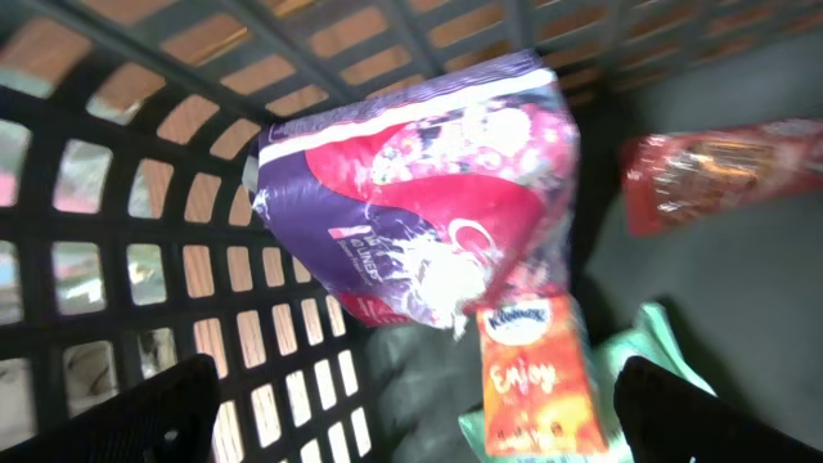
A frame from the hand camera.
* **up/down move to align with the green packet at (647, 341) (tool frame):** down 71 millimeters
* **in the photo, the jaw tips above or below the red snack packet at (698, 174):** below
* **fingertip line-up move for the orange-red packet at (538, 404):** right 57 millimeters and down 83 millimeters
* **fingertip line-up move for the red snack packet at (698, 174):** right 138 millimeters and up 9 millimeters
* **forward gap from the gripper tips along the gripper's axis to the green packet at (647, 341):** 95 millimeters
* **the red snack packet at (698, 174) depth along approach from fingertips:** 123 millimeters
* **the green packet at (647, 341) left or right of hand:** right
